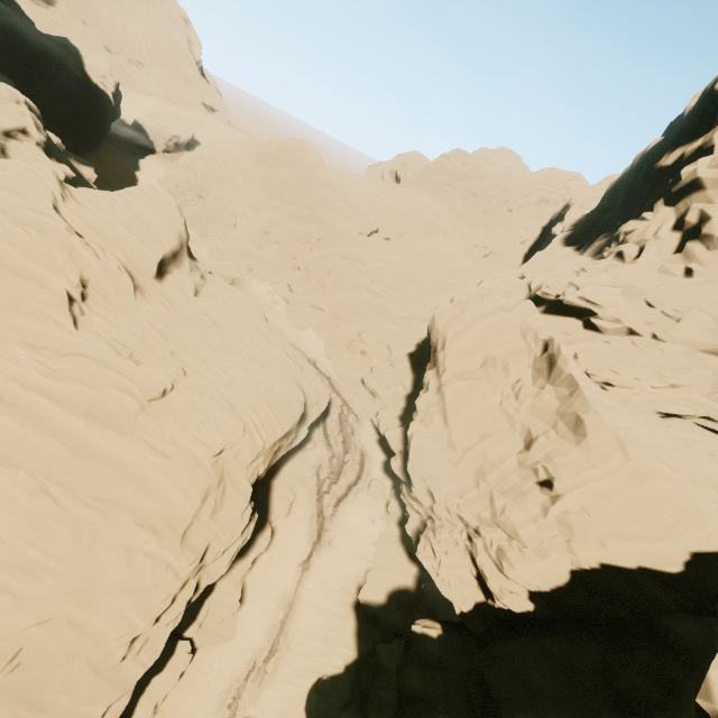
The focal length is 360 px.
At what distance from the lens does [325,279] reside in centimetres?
4000

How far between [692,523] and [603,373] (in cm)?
771

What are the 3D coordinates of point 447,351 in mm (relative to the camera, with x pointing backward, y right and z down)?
(-23297, 5715, -473)

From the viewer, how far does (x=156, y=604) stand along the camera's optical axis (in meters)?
14.1

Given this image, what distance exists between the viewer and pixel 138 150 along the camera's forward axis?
63094 mm

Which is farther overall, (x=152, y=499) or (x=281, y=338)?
(x=281, y=338)

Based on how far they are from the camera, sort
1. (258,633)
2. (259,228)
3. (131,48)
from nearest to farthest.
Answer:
(258,633) < (259,228) < (131,48)

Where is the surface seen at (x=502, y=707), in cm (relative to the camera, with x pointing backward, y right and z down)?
(-1240, 494, 1203)

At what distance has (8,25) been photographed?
145ft

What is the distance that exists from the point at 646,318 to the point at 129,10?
112653 millimetres

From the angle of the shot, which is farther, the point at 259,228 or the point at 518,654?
the point at 259,228

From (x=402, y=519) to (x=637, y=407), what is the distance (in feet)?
56.4

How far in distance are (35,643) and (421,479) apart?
58.9ft

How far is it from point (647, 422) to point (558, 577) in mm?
8473

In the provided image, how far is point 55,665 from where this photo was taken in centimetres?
1280

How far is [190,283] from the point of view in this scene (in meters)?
25.5

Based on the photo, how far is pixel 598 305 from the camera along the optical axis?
1862 cm

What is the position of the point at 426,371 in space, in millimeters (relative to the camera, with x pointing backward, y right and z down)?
(-26031, 4922, 935)

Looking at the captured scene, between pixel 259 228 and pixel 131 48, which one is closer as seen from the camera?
pixel 259 228

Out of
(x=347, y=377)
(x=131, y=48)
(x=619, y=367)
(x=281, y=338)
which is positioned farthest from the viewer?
(x=131, y=48)

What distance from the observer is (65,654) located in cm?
1291

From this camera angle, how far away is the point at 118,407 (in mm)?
15312

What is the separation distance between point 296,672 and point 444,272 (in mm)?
37493
